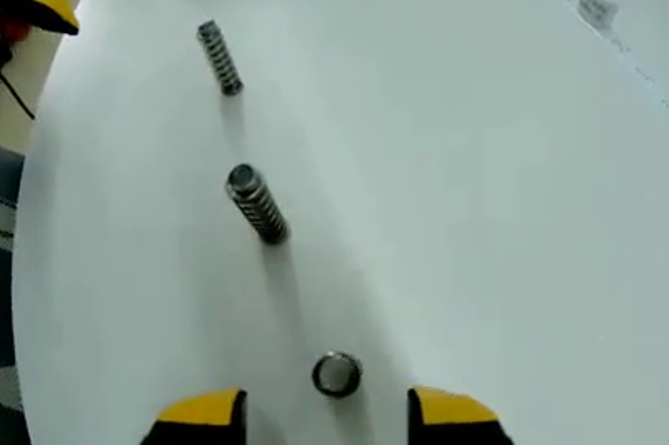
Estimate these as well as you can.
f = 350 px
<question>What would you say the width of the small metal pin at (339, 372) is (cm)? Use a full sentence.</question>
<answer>The small metal pin at (339, 372) is roughly 2.2 cm across.</answer>
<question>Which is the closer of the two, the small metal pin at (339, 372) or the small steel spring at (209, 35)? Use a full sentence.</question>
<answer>Measured from the camera, the closer of the small metal pin at (339, 372) and the small steel spring at (209, 35) is the small metal pin.</answer>
